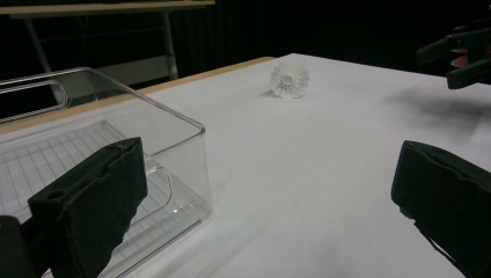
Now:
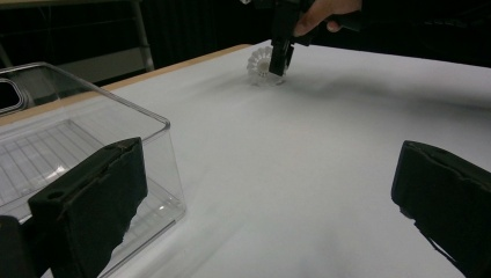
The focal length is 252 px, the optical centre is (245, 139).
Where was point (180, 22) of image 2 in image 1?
[205, 33]
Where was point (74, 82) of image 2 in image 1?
[113, 86]
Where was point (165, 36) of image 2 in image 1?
[190, 46]
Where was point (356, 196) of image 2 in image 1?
[377, 210]
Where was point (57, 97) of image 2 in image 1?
[95, 99]
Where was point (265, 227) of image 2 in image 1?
[286, 233]
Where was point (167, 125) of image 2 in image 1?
[202, 130]
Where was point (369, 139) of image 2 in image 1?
[392, 155]
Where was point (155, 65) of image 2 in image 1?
[179, 73]
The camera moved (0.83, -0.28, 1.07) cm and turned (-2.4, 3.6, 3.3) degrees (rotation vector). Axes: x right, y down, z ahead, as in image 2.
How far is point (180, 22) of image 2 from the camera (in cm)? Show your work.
Same point in image 1: (205, 33)
Lens distortion: small
With the camera's turn undone = (205, 33) rotated by (2.4, -3.6, -3.3) degrees = (181, 22)
Shift in x = 181 - 180 = 1 px, too small to triangulate
Depth ≈ 193.9 cm
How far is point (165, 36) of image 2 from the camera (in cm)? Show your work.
Same point in image 1: (190, 46)
Lens distortion: small
With the camera's turn undone = (190, 46) rotated by (2.4, -3.6, -3.3) degrees = (166, 36)
Shift in x = 166 - 165 = 1 px, too small to triangulate
Depth ≈ 194.5 cm
